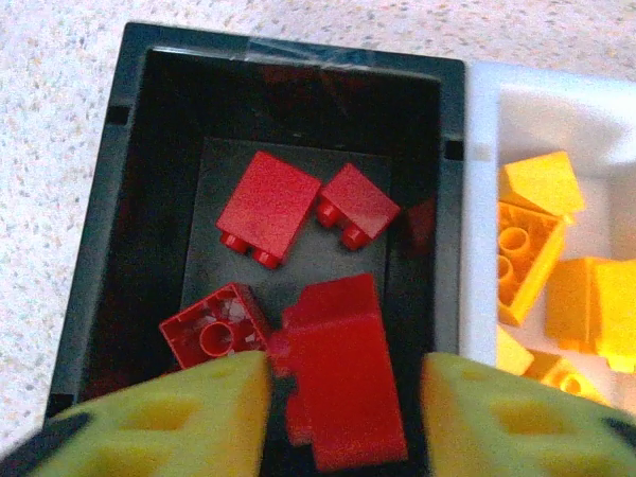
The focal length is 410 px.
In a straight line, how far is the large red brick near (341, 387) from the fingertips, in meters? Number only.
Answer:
0.003
